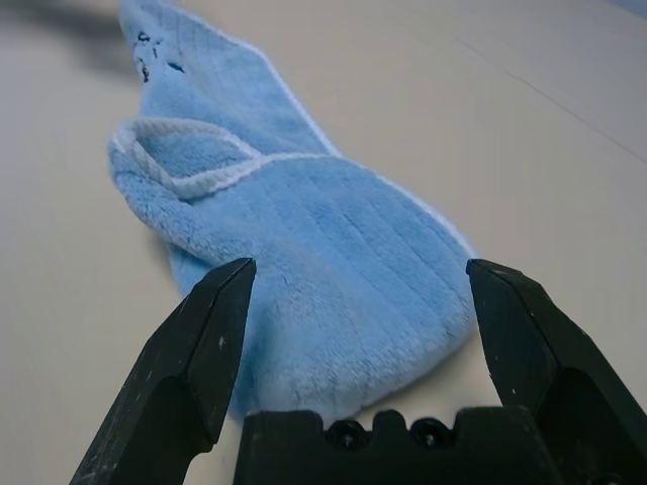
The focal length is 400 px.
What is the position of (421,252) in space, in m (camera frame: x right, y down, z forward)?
(0.044, 0.004, 0.173)

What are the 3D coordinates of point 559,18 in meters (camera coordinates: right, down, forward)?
(0.401, -0.373, 0.659)

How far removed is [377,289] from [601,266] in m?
0.172

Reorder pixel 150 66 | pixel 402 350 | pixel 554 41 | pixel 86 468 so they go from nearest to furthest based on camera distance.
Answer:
pixel 86 468, pixel 402 350, pixel 150 66, pixel 554 41

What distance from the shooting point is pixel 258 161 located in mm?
213

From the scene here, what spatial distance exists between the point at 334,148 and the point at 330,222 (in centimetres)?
8.6

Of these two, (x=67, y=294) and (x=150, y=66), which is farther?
(x=150, y=66)

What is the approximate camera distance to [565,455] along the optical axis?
0.076 metres

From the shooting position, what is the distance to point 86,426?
0.443ft

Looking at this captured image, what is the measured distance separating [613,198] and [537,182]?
0.064 metres

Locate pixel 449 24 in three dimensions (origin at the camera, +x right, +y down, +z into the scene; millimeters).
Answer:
(169, -281, 513)

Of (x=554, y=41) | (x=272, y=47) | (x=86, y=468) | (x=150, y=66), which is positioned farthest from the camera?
(x=554, y=41)

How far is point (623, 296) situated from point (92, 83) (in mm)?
364

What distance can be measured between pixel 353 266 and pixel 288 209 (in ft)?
0.141

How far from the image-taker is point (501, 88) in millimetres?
403

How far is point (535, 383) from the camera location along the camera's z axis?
0.082m

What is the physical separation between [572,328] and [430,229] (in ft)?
0.319

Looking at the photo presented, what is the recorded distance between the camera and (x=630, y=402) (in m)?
0.068

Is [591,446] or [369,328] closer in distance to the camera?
[591,446]

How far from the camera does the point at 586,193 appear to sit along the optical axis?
299mm

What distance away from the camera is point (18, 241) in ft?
0.584

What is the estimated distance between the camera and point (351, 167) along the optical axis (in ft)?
0.681
